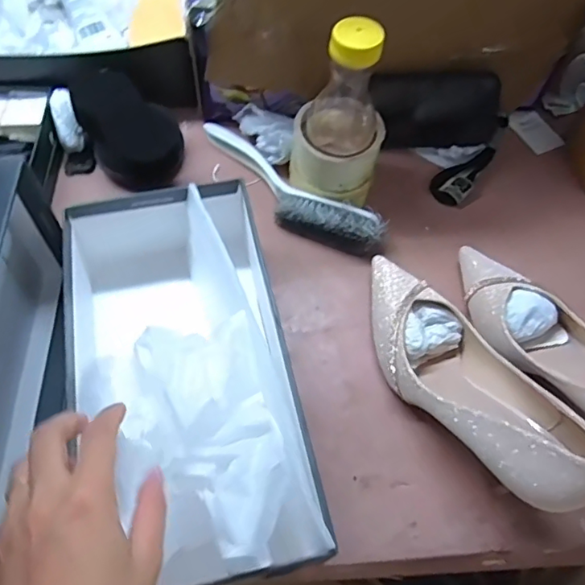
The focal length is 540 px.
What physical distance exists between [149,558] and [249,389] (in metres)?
0.135

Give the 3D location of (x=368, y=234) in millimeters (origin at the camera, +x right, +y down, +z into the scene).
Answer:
(71, -56, 521)

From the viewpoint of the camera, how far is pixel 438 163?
1.985ft

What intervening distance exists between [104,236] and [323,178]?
0.222m

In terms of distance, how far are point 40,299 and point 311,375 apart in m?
0.257

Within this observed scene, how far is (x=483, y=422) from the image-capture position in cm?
38.4

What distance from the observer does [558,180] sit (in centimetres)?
61.4

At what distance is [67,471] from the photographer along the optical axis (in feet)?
0.915

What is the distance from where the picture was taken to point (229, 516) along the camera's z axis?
1.054 ft

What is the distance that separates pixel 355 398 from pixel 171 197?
23.5cm

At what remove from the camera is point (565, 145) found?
2.065 feet

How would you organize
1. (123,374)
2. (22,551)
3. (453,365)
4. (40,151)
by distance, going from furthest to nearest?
(40,151) → (453,365) → (123,374) → (22,551)

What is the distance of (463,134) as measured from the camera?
2.409 ft

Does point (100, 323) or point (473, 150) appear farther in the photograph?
point (473, 150)

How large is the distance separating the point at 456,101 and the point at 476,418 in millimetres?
468

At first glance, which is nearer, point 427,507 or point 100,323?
point 427,507

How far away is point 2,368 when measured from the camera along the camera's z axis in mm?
428

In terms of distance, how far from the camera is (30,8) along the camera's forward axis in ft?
2.261

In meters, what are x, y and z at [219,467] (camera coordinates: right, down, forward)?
(-0.045, 0.107, 0.338)

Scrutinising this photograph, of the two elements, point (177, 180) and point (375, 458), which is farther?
point (177, 180)

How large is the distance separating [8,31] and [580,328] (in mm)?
638

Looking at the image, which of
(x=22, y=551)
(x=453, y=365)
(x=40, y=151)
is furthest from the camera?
(x=40, y=151)

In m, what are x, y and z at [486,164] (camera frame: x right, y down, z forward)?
(0.211, -0.140, 0.600)
